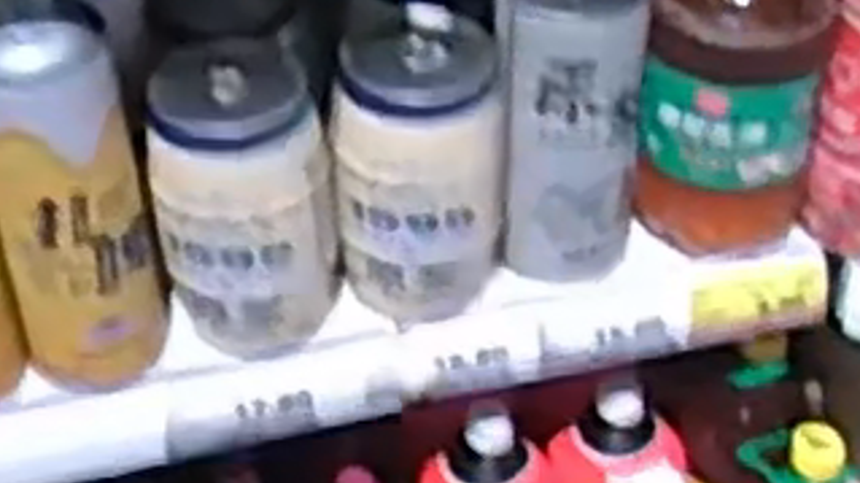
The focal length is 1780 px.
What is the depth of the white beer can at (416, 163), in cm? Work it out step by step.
Edges: (414, 2), (412, 325)
True span ≈ 18.9 cm
Apparent span = √((414 - 412)² + (325 - 2)²) = 323 px
Distance = focal length × true span / apparent span = 1780 × 18.9 / 323 = 104.2 cm
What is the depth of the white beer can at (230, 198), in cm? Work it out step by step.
Edges: (217, 41), (269, 357)
True span ≈ 18.1 cm
Apparent span = √((269 - 217)² + (357 - 41)²) = 320 px
Distance = focal length × true span / apparent span = 1780 × 18.1 / 320 = 100.7 cm
